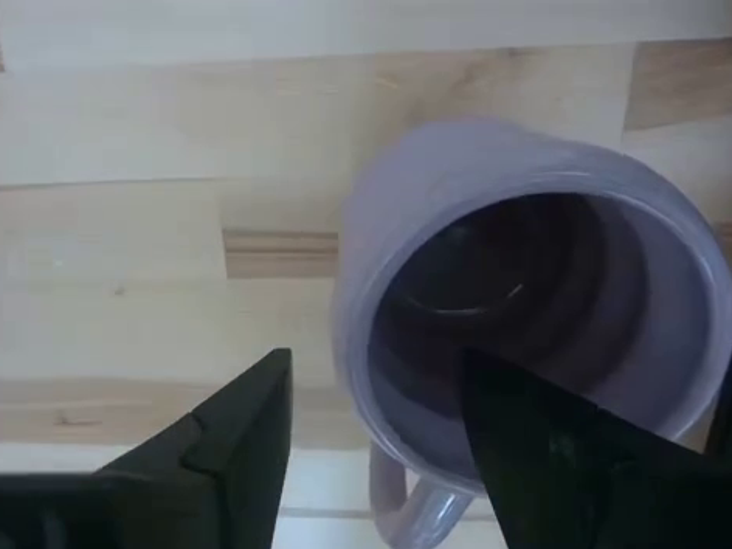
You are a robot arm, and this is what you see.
For the log: distance between point <48, 50> and point <678, 44>? [inches] -> 9.0
camera to point <48, 50> distance pls
[inches] -> 7.2
Which sits closer to the camera, point <678, 44> or point <503, 416>, in this frame? -> point <503, 416>
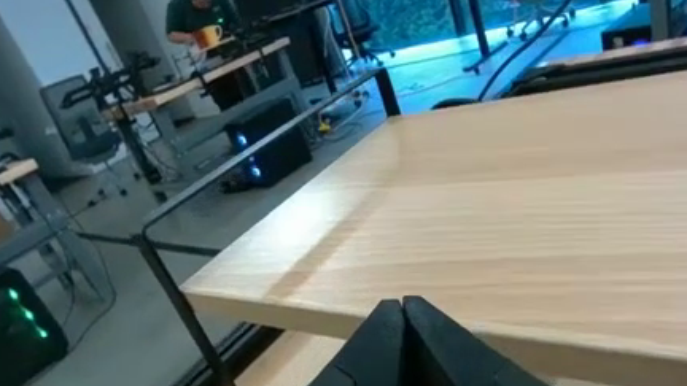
For the log: distance between point <482, 256> and point <221, 131>? [inches] -> 135.0
camera to point <280, 355> distance pls
[inches] -> 16.1
Which sits closer to the camera, point <482, 256> or point <221, 131>, in this frame? -> point <482, 256>
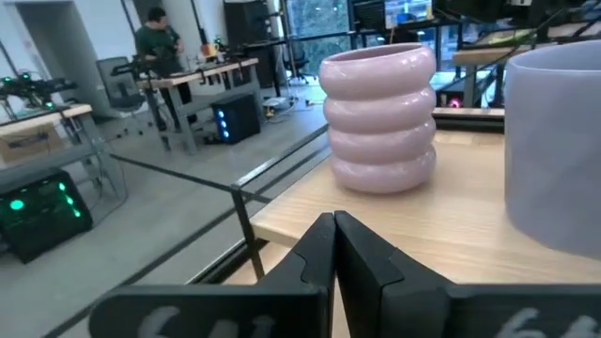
For the log: distance between point <247, 99> and point <459, 213>? [inches] -> 135.1
camera to point <552, 169> distance pls
[inches] -> 6.0
Which sits closer to the camera, point <61, 309> or point <111, 209>, in this frame? -> point <61, 309>
